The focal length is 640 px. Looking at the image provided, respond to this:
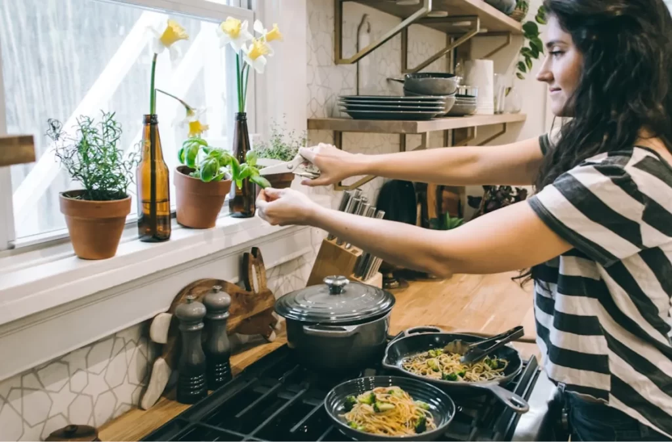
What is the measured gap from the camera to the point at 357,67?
2.08m

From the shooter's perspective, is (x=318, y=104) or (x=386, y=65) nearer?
(x=318, y=104)

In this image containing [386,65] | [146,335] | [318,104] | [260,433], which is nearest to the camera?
[260,433]

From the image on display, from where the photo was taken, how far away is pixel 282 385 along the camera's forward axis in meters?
1.25

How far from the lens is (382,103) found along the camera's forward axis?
1777 mm

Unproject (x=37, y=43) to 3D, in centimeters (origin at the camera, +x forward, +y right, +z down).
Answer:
(114, -53, -32)

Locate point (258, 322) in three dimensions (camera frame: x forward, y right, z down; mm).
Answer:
(1469, -178, 232)

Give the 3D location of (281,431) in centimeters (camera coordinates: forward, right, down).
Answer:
(111, -9, 36)

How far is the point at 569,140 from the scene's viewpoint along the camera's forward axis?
103cm

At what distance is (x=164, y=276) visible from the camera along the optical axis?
4.12 ft

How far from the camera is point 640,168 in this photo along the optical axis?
0.89 metres

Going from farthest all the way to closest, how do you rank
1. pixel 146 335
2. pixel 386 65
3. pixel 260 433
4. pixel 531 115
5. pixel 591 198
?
pixel 531 115 > pixel 386 65 > pixel 146 335 > pixel 260 433 > pixel 591 198

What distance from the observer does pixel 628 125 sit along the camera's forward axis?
0.94 metres

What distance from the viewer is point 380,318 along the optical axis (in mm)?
1302

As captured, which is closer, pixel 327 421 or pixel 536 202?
pixel 536 202

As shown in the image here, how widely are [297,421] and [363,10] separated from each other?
4.59 feet

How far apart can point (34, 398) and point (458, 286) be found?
56.6 inches

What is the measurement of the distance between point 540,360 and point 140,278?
0.98 meters

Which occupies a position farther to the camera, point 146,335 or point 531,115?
point 531,115

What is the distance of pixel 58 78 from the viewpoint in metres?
1.19

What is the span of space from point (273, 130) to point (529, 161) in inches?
25.3

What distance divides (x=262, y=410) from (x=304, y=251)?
636 millimetres

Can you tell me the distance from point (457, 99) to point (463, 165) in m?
0.86
